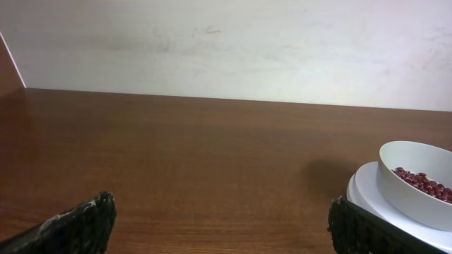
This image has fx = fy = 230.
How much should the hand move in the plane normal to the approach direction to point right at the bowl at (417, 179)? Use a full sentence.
In the end effector's frame, pointing the fingers straight at the bowl at (417, 179) calls for a shift of 252 mm to the right and 121 mm down.
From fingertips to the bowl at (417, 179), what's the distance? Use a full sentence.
Right now, the bowl at (417, 179) is 327 mm from the gripper tips.
